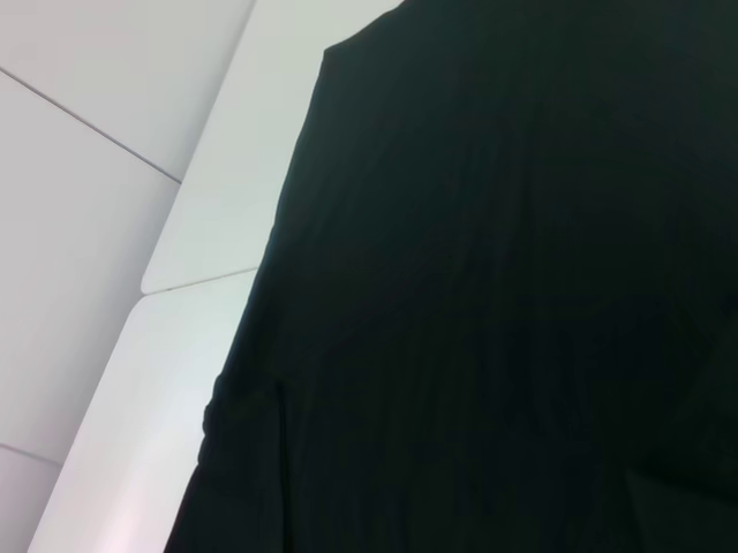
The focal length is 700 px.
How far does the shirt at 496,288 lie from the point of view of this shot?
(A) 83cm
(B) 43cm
B
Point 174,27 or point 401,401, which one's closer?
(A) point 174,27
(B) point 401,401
B
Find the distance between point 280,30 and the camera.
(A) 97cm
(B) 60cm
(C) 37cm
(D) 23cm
A
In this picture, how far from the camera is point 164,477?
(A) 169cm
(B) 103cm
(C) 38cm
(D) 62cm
D
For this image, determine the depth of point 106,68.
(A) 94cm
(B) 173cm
A
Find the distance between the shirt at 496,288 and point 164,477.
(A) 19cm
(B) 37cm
B
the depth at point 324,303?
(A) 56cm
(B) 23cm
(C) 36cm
A
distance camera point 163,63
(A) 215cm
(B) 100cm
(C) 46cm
B
